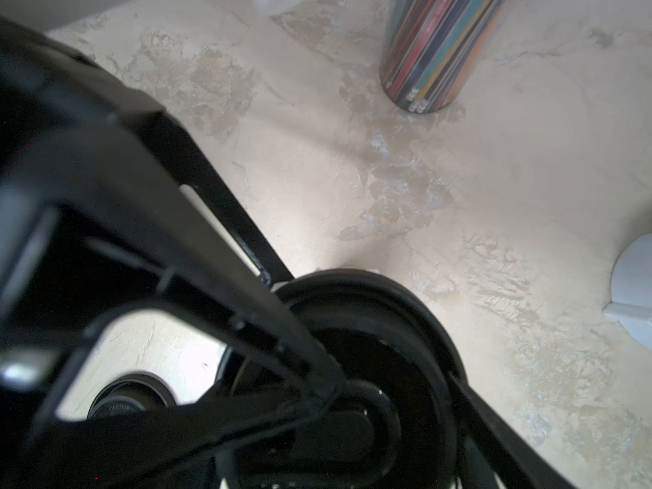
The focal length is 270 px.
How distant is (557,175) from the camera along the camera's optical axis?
0.842ft

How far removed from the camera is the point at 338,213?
0.28m

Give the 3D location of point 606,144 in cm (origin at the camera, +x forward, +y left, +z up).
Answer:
(25.4, -27.2, 9.0)

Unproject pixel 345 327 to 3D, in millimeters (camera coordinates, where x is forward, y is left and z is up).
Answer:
(84, -6, -24)

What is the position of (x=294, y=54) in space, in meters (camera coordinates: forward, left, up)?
(0.289, 0.033, 0.186)

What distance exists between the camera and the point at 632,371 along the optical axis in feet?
0.79

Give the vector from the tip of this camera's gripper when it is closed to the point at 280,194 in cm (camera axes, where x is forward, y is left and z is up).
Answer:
(18.7, 5.0, 9.7)

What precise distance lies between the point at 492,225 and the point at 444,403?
22.5cm

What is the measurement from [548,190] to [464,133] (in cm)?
9.5

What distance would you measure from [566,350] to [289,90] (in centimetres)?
35.8

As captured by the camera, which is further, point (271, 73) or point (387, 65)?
point (271, 73)

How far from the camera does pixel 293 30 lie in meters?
0.29

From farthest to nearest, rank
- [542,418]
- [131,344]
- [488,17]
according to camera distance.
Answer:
1. [131,344]
2. [542,418]
3. [488,17]

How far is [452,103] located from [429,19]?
109mm

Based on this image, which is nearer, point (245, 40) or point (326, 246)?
point (326, 246)

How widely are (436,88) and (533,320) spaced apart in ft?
0.71

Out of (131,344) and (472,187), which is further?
(131,344)

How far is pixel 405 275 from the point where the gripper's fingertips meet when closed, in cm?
18.6

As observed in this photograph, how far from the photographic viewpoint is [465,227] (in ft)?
0.86

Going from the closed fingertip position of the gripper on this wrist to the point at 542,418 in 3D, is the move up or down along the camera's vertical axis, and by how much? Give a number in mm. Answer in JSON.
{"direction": "down", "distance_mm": 100}

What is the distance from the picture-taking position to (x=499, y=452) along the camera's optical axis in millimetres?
65

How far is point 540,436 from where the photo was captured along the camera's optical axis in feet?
0.81

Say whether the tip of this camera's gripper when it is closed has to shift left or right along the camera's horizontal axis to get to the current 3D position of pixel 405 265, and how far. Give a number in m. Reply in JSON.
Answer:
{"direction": "right", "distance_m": 0.073}

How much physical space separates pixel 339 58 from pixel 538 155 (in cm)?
21.9

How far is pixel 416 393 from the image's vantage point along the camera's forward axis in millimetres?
85

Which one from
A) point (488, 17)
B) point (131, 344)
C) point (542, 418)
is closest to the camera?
point (488, 17)

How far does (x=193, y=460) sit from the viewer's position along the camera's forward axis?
0.07m
